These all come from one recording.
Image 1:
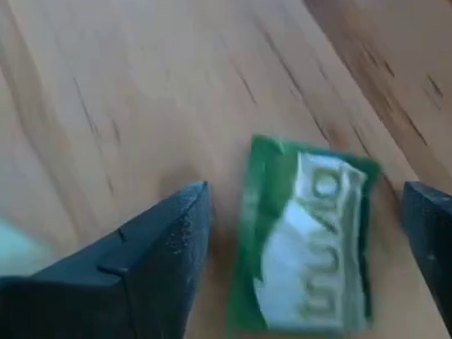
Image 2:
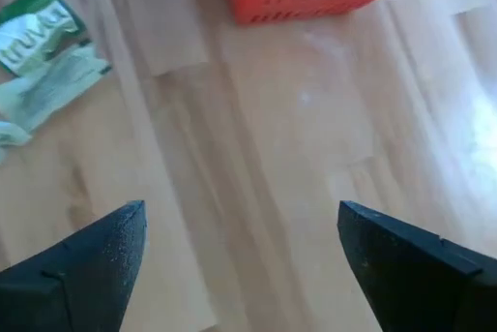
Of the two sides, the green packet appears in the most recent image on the left.
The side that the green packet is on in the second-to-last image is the right.
